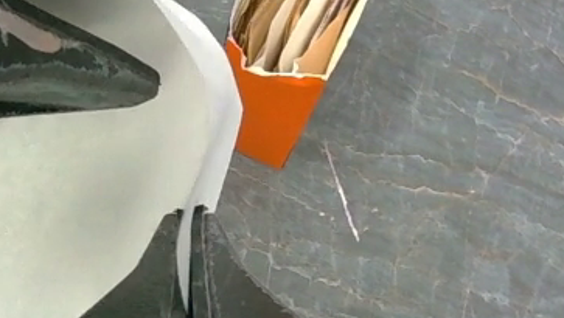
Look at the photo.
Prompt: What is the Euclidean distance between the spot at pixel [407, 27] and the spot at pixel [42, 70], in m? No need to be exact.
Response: Close to 0.44 metres.

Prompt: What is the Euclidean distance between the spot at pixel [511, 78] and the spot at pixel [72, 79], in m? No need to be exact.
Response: Close to 0.45 metres.

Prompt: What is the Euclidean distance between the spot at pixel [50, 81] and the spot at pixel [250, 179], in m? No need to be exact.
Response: Close to 0.34 metres.

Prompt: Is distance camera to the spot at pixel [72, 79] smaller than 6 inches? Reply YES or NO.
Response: YES

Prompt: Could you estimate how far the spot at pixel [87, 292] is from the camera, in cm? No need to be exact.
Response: Roughly 15 centimetres.

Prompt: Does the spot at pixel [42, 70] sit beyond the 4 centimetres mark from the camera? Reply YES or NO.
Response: YES

